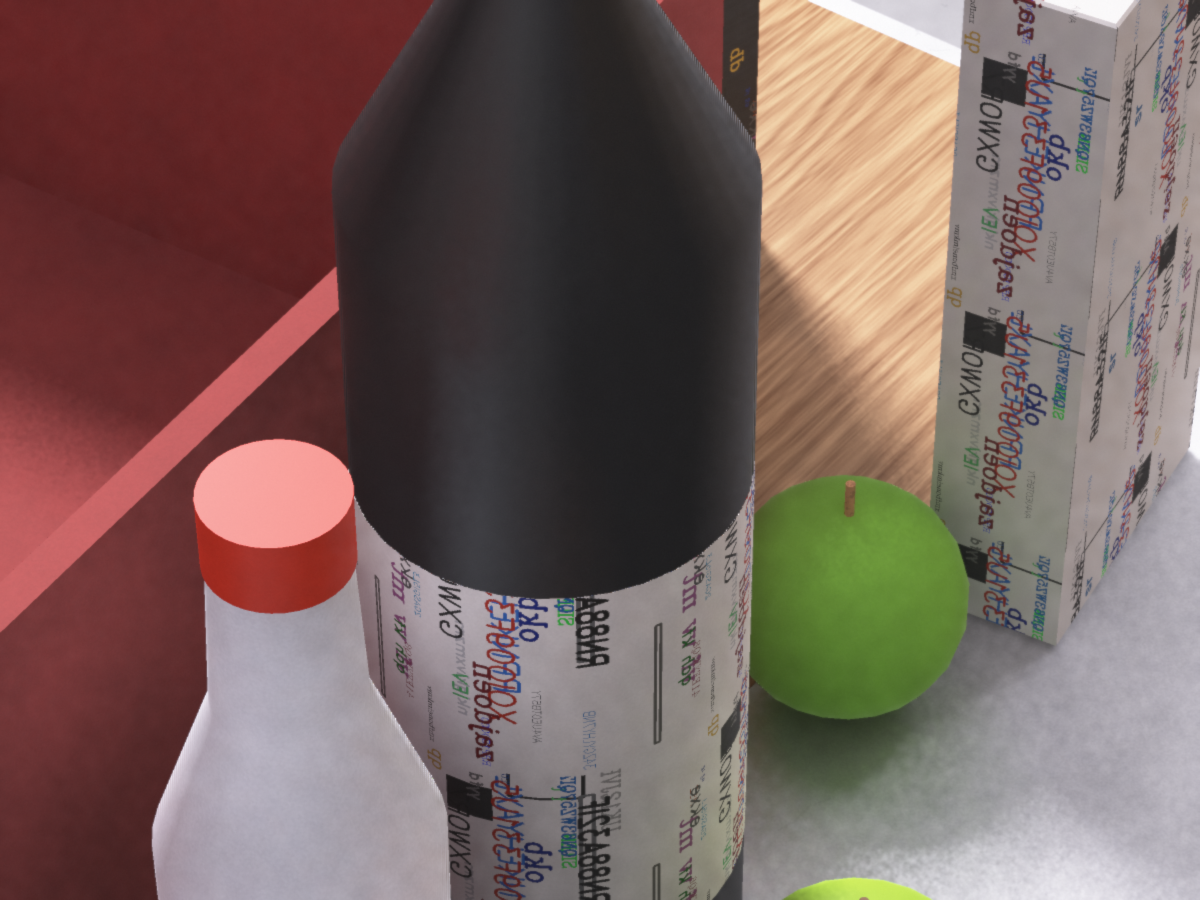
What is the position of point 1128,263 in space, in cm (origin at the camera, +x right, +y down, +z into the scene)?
(12.9, -4.6, 100.4)

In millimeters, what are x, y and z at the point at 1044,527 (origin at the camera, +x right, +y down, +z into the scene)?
(113, 20, 1040)

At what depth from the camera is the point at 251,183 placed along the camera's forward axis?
114.7 cm

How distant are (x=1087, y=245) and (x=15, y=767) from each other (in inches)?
11.43

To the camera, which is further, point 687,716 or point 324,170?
point 324,170

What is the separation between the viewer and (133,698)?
0.89 meters

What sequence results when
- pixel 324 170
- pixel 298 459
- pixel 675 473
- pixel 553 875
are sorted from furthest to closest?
pixel 324 170, pixel 553 875, pixel 675 473, pixel 298 459

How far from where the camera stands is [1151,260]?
102.2cm

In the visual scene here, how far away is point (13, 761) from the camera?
33.55 inches

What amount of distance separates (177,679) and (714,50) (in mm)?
229

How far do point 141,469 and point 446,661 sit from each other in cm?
7.7

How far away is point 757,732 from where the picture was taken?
3.421ft

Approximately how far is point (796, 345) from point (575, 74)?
1.206ft

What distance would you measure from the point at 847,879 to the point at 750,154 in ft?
0.63

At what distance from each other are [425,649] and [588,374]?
9.3 centimetres

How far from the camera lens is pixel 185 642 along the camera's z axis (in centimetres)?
89.8

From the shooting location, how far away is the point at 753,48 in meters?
1.15

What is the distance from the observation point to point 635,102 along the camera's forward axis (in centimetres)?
80.0

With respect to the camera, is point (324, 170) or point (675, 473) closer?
point (675, 473)

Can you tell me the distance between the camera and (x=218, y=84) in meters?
1.13

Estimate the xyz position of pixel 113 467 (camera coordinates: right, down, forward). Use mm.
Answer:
(-132, 5, 1113)

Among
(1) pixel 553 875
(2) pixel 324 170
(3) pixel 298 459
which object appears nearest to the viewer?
(3) pixel 298 459
